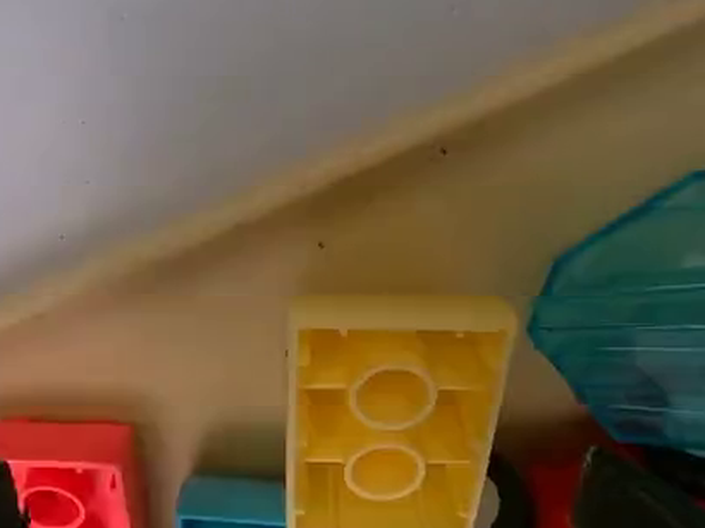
The yellow brick @ 399,422 is at a depth of 10.7 cm.
Along the camera's viewing axis, the spot at 293,422 is 10.3 cm out.
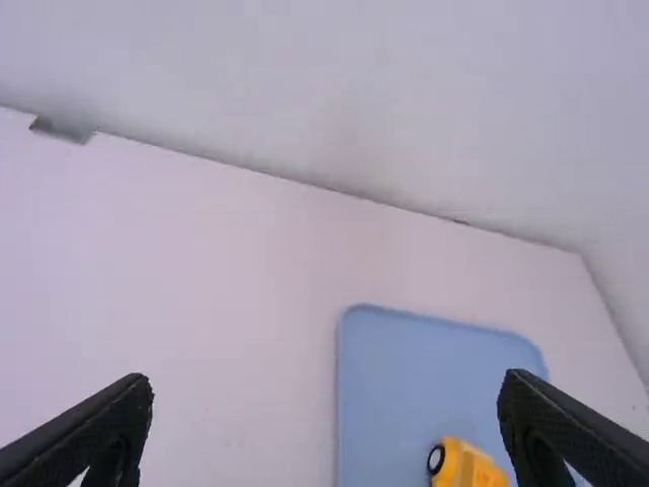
The spot at 209,155 is at a depth of 56.3 cm.
Along the camera's viewing axis, the spot at 94,159 is 48.0 cm out.
